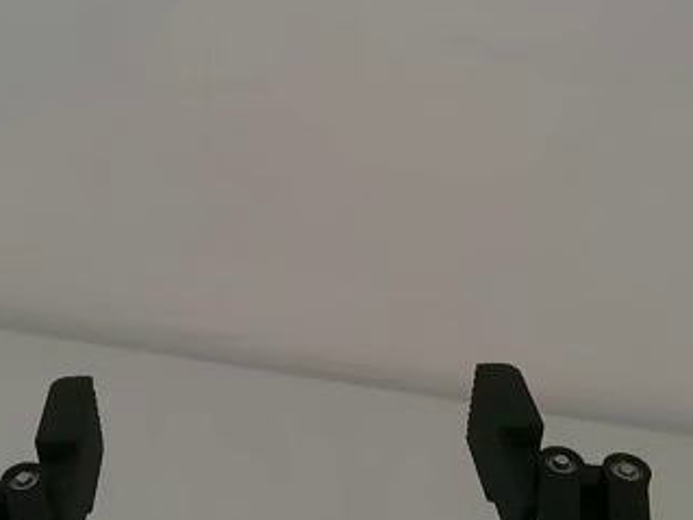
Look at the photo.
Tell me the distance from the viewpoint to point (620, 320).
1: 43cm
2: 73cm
1
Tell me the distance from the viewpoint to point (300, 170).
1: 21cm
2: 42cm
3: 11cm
2
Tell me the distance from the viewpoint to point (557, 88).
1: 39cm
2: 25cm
1
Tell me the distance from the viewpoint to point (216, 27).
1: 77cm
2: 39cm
2
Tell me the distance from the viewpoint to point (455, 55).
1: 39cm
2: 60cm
1
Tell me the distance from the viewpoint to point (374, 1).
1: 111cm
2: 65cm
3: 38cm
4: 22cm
3
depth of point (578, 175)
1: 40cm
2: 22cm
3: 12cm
1
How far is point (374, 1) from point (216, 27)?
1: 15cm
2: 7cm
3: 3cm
2
